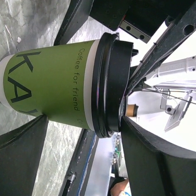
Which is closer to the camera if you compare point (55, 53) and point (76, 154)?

Point (55, 53)

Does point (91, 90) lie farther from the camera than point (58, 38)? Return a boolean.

False

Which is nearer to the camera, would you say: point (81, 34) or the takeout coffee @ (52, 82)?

The takeout coffee @ (52, 82)

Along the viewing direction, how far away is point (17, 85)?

Approximately 0.136 m

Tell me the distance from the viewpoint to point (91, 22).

Approximately 0.406 m

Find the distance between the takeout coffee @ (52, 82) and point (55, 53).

Approximately 0.026 m

